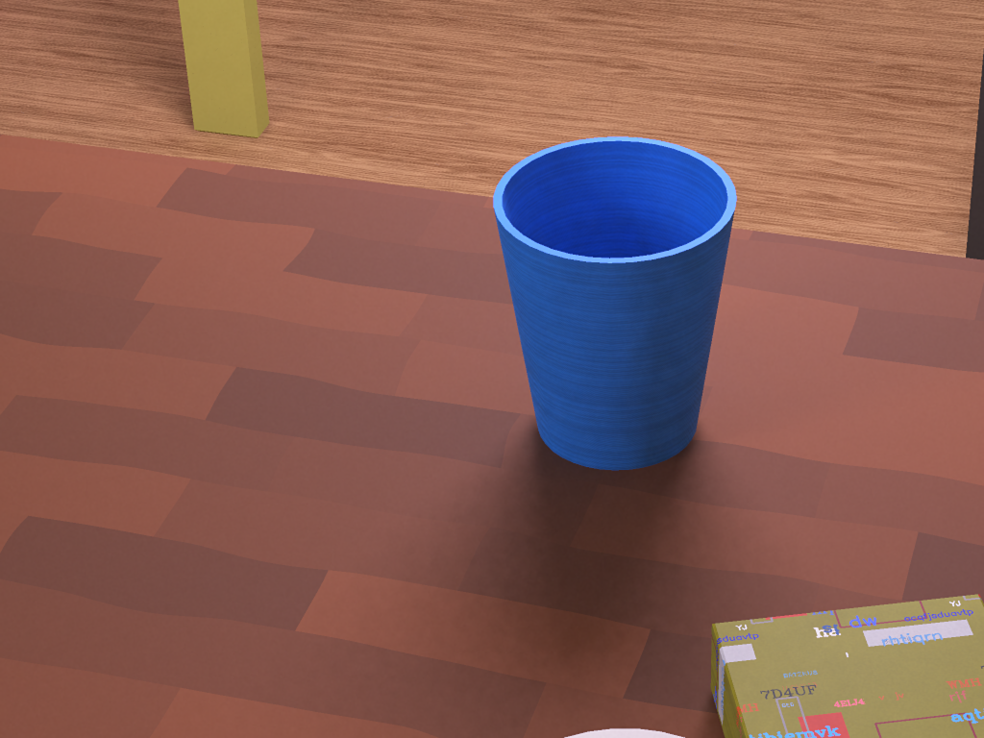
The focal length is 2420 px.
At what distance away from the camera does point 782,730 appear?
2.350ft

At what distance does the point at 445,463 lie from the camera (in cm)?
87.7

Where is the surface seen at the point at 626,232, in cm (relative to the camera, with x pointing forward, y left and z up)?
(88.6, -4.9, 5.0)

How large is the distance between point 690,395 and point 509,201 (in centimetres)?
9.4

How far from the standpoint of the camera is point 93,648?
802 millimetres

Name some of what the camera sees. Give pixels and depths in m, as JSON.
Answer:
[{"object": "cup", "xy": [619, 313], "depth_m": 0.819}]

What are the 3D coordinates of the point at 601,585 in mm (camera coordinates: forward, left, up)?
(818, -37, -73)

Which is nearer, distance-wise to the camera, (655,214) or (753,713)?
(753,713)

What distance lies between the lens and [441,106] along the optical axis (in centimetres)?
301.2

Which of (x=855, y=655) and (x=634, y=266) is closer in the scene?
(x=855, y=655)

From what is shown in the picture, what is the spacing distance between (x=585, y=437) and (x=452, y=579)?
0.252 feet

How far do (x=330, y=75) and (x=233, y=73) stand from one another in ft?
0.671

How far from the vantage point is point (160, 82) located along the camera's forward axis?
3.093 meters

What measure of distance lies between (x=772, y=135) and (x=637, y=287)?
2145mm

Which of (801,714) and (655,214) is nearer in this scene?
(801,714)

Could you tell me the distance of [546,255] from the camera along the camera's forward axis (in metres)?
0.811

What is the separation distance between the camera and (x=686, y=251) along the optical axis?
0.809 metres

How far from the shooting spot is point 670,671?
2.565 feet
